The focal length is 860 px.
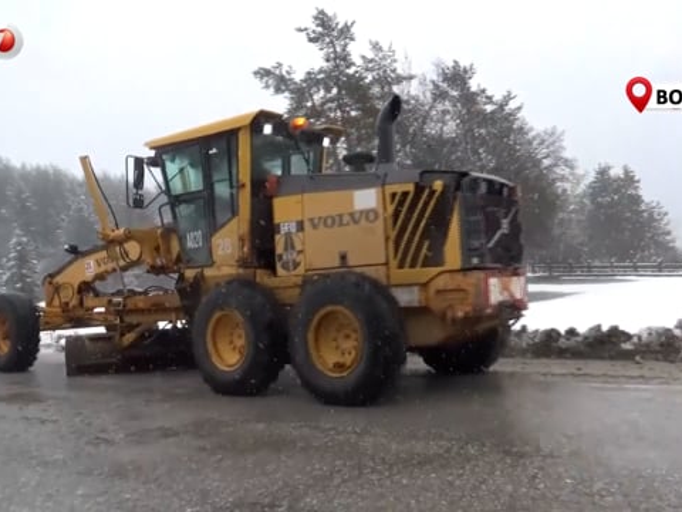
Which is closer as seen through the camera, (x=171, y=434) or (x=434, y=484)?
(x=434, y=484)

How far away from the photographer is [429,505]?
505 cm

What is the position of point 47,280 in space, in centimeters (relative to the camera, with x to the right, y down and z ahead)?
(-445, 38, 1326)

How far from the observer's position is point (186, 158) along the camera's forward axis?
35.4 ft

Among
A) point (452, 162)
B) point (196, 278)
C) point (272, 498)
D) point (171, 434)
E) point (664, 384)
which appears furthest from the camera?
point (452, 162)

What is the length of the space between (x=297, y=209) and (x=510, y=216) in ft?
7.70

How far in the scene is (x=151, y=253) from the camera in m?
11.5

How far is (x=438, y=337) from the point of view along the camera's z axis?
880cm

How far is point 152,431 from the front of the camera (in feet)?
25.0

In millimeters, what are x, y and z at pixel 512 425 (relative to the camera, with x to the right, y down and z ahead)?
(1438, 1427, 7160)

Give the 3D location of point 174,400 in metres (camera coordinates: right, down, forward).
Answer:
(-1.81, 1.57, 9.42)

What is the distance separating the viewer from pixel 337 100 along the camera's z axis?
27.6m

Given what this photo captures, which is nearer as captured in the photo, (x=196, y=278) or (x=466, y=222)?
(x=466, y=222)

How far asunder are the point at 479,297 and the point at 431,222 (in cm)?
90

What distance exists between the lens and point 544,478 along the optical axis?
216 inches

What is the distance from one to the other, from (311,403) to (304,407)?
0.81 ft

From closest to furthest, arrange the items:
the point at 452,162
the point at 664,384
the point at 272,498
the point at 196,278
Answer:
1. the point at 272,498
2. the point at 664,384
3. the point at 196,278
4. the point at 452,162

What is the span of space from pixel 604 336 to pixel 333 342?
488 centimetres

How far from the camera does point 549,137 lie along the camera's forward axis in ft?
159

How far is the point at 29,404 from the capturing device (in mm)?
9456

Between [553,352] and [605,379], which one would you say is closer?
[605,379]

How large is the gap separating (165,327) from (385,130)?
466cm

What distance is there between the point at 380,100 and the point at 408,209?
66.5 feet
